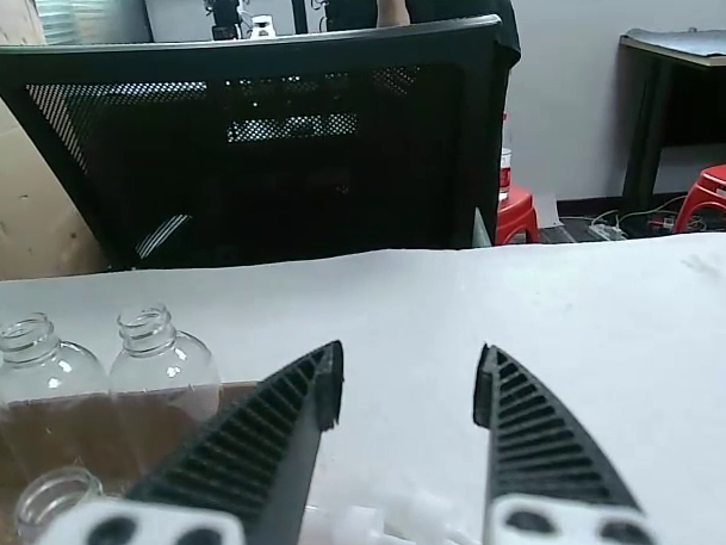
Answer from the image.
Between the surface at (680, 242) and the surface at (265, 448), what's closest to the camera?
the surface at (265, 448)
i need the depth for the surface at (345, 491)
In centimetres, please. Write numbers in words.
twenty-eight centimetres
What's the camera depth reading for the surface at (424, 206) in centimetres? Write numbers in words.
sixty-three centimetres
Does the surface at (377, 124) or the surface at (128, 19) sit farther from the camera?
the surface at (128, 19)
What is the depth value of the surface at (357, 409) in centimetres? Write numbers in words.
thirty-three centimetres
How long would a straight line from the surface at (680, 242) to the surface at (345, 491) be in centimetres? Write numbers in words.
thirty-eight centimetres
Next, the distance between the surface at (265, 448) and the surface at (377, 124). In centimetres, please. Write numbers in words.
forty-nine centimetres
